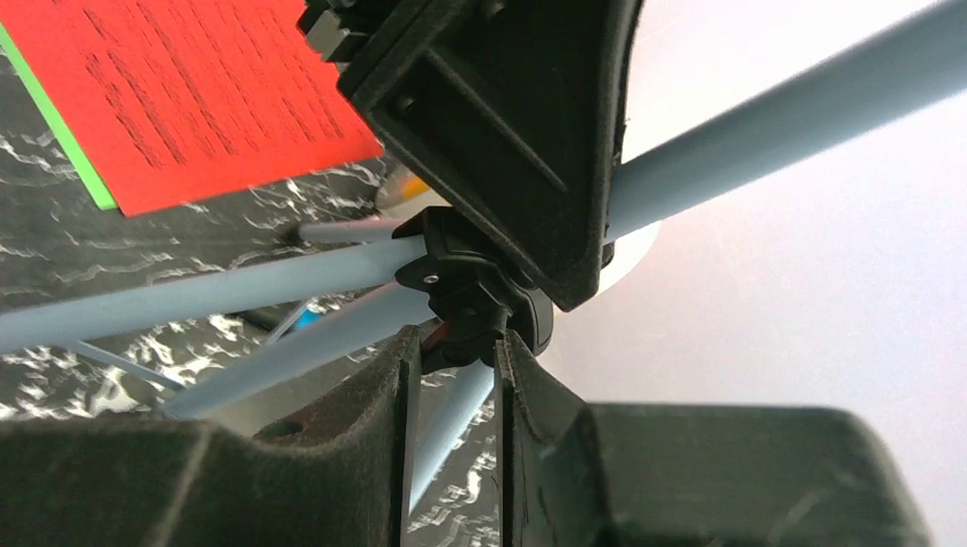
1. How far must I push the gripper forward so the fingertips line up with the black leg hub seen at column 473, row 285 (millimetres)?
8
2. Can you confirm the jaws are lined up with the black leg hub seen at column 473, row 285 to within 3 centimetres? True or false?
True
